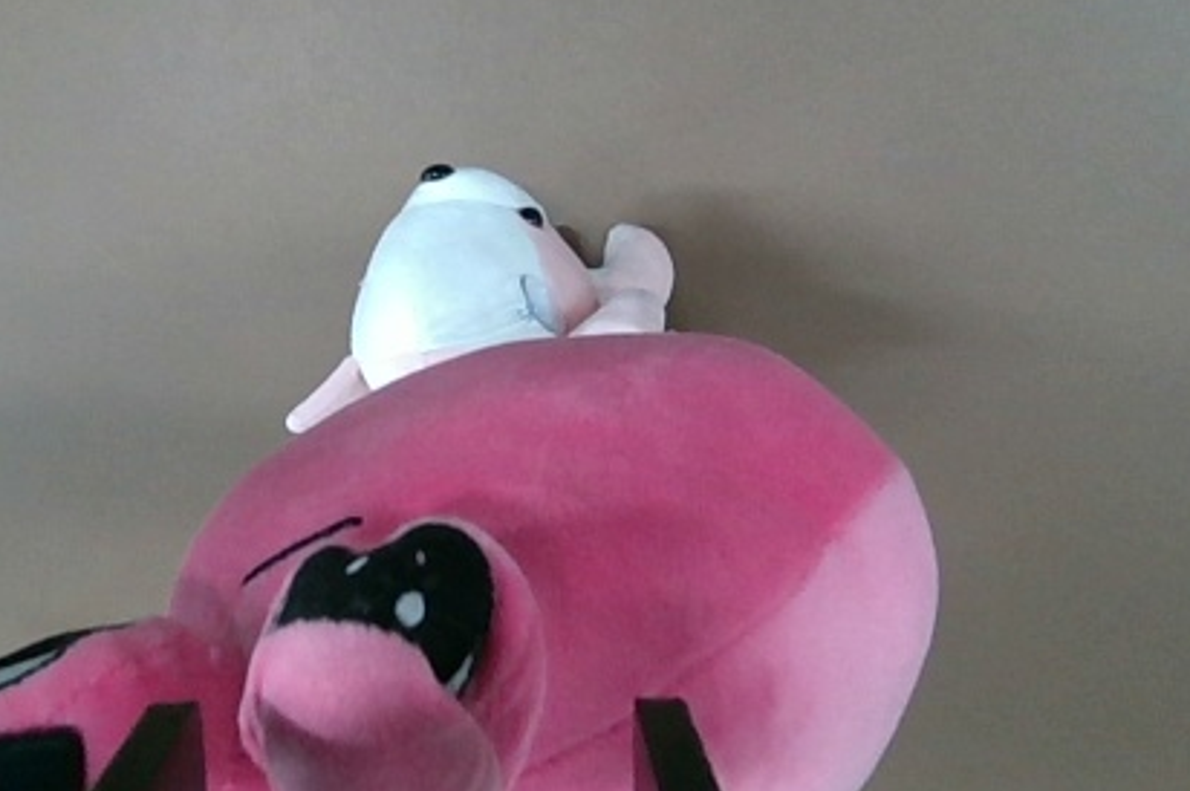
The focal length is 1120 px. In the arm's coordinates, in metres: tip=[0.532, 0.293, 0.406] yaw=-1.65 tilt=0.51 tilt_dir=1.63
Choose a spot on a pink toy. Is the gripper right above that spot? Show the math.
Pink toy: pixel (544, 535)
Spot straight below the gripper: (415, 746)
Gap right in the picture ≈ 0.000 m
Gap up in the picture ≈ 0.019 m
Picture right, in the arm's axes = (cos(yaw), sin(yaw)) = (cos(-1.65), sin(-1.65)) = (-0.079, -0.997)
Picture up, in the arm's axes = (-sin(yaw), cos(yaw)) = (0.997, -0.079)
Move = gap right × picture right + gap up × picture up = 0.000 × (-0.079, -0.997) + 0.019 × (0.997, -0.079) = (0.019, -0.002) m
Target = tip + move = (0.532, 0.293) + (0.019, -0.002) = (0.551, 0.291) m
Distance to move = √(0.019² + (-0.002)²) = 0.019 m
Lined up (within 0.02 m)? 0.019 < 0.02, so yes
